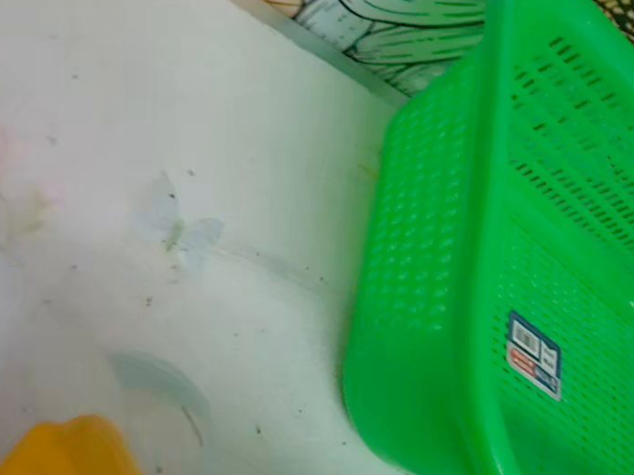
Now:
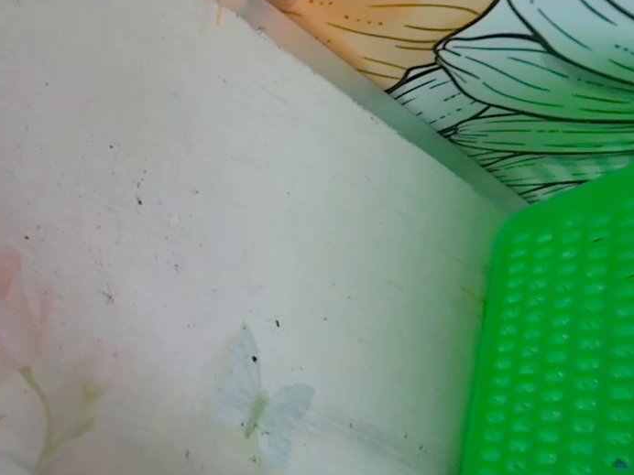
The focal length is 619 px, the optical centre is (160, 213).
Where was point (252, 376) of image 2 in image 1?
[171, 208]
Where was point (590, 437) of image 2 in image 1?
[431, 233]
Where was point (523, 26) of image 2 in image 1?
out of view
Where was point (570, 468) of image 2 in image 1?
[419, 260]
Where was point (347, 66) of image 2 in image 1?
out of view
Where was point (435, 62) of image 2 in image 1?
out of view
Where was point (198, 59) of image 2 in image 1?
out of view
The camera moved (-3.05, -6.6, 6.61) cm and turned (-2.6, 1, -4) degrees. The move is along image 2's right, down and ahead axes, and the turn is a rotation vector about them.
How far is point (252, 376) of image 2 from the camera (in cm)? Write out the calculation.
Same point in image 1: (171, 208)
Lens distortion: small, but non-square pixels can throw off triangulation
Estimated depth ≈ 21.0 cm
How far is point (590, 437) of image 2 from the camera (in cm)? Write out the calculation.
Same point in image 1: (431, 233)
Lens distortion: small, but non-square pixels can throw off triangulation
Estimated depth ≈ 20.6 cm
